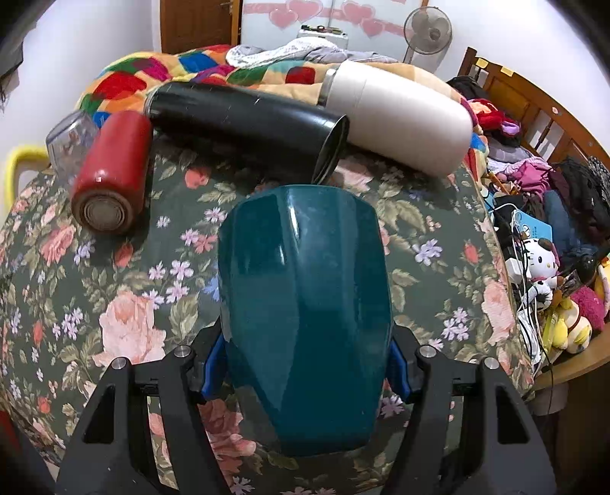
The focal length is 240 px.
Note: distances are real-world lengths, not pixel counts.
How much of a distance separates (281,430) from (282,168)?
14.4 cm

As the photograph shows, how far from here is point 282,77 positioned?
530mm

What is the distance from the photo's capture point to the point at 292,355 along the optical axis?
0.208ft

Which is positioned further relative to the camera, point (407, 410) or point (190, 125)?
point (190, 125)

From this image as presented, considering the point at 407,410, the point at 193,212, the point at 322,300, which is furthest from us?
the point at 193,212

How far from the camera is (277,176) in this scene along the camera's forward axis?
0.546 ft

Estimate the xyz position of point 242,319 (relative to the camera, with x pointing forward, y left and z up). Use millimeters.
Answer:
(71, 20, -24)

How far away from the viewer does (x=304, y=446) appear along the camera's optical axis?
0.199ft

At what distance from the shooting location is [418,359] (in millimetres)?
70

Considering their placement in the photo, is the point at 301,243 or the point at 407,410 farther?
the point at 407,410

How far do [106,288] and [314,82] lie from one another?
642mm

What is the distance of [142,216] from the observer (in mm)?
150

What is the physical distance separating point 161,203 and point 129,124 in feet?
0.256

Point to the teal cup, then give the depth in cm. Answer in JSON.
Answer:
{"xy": [305, 305], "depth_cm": 6.5}

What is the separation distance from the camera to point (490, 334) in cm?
12.7

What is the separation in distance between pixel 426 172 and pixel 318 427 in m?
0.216

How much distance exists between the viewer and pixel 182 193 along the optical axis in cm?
16.5

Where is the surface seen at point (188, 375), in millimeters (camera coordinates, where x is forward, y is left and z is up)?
(64, 41, -45)
